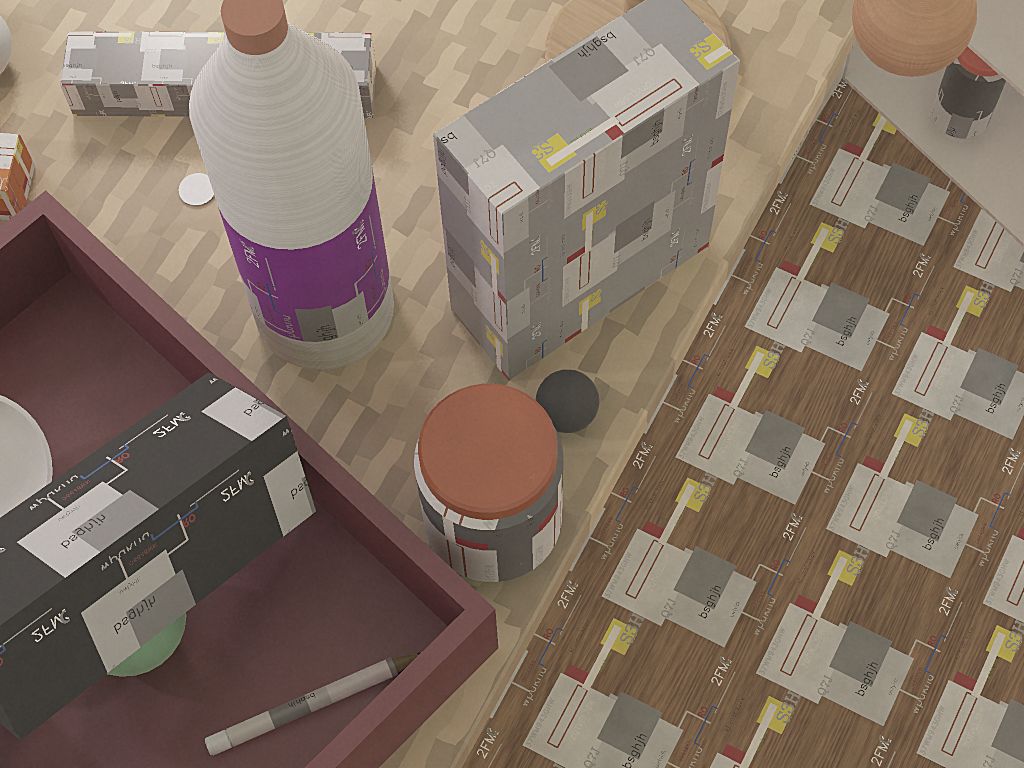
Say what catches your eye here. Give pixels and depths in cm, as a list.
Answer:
- box (584, 180): 96.3 cm
- jar (490, 482): 96.9 cm

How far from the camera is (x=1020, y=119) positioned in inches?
90.24

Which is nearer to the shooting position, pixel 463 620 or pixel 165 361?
pixel 463 620

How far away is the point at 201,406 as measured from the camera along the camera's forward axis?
0.991 metres

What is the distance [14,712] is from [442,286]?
389 millimetres

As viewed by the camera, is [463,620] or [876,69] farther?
[876,69]

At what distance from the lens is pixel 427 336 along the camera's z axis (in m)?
1.134

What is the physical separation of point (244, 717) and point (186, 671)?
0.145 feet

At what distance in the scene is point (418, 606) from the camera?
105.8 cm

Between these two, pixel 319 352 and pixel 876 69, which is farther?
pixel 876 69

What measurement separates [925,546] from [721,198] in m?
1.002

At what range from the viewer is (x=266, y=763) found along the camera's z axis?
102.1 centimetres

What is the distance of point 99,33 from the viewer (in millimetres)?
1187

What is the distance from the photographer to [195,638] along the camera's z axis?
105.2 cm

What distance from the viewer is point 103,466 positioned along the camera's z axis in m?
0.964

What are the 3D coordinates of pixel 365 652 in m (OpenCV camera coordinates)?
(-0.085, 0.155, 1.047)

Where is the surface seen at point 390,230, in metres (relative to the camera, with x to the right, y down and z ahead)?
(-0.078, -0.099, 1.166)

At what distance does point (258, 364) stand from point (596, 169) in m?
0.281
